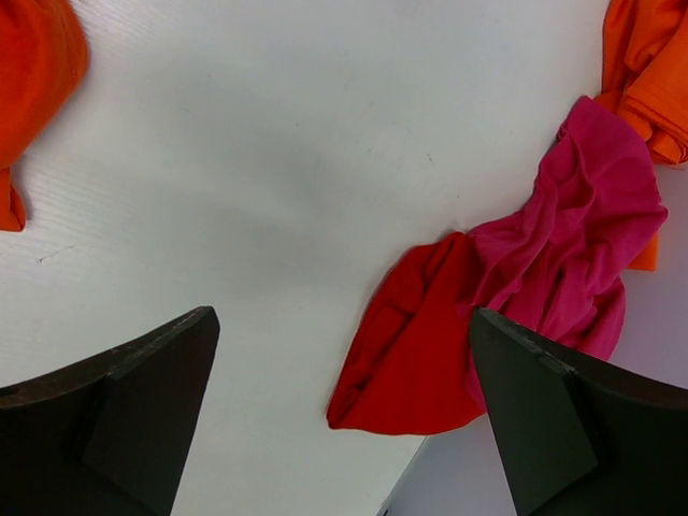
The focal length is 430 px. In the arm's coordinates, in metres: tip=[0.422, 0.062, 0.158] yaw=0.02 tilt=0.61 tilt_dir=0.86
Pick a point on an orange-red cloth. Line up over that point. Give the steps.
Orange-red cloth: pixel (400, 386)
Spot straight below the gripper: (243, 202)
Offset right in the picture ≈ 0.113 m
Offset up in the picture ≈ -0.174 m
Picture right, in the arm's axes = (cos(yaw), sin(yaw)) = (cos(0.02), sin(0.02)) = (1.000, 0.020)
Picture up, in the arm's axes = (-sin(yaw), cos(yaw)) = (-0.020, 1.000)
Move = offset right × picture right + offset up × picture up = 0.113 × (1.000, 0.020) + (-0.174) × (-0.020, 1.000) = (0.116, -0.172) m
New position = tip + move = (0.422, 0.062) + (0.116, -0.172) = (0.538, -0.110) m
Distance to move = √(0.116² + (-0.172)²) = 0.207 m
Lined up before moving (within 0.02 m)? 0.207 ≥ 0.02, so no
